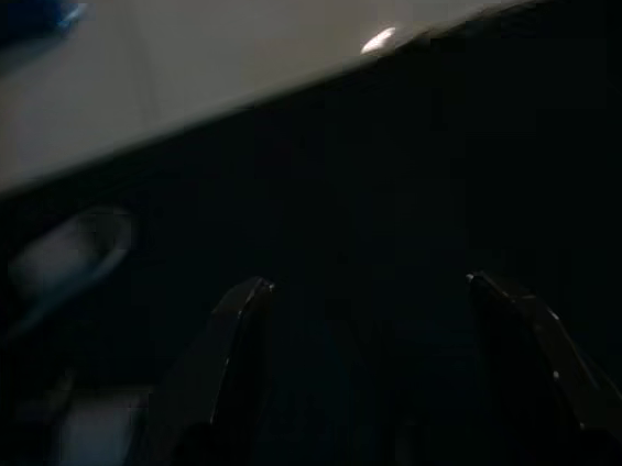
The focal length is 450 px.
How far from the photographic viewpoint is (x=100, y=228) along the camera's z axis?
685mm

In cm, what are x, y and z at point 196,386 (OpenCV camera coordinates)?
(-1.8, 2.5, 7.3)

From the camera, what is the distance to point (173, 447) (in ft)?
0.212

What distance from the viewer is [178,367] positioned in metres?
0.079

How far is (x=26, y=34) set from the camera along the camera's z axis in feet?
2.773

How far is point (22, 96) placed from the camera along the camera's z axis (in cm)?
82.8

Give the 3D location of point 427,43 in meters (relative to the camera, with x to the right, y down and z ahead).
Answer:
(0.193, -0.313, 0.715)

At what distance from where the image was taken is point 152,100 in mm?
767

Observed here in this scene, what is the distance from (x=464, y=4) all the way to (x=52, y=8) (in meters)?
0.742

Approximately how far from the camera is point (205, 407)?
70 mm

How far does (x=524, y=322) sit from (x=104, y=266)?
676 mm

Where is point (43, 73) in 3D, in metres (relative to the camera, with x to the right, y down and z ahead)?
(-0.495, -0.297, 0.835)

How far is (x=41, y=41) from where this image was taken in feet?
2.787

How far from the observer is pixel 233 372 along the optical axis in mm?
77

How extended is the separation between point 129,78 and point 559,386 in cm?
86.0
